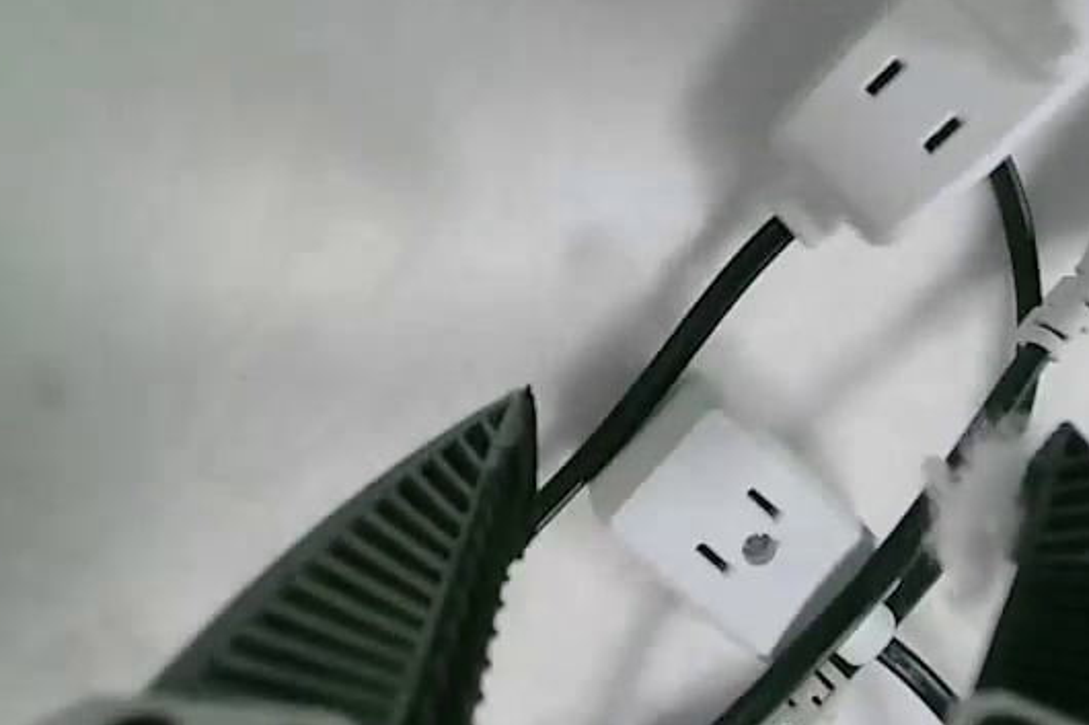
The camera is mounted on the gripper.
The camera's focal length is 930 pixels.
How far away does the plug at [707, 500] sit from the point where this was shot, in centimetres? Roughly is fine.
Roughly 16 cm.
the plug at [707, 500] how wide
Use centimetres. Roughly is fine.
Roughly 3 cm.
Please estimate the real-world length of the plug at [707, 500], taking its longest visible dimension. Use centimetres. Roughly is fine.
Roughly 4 cm.
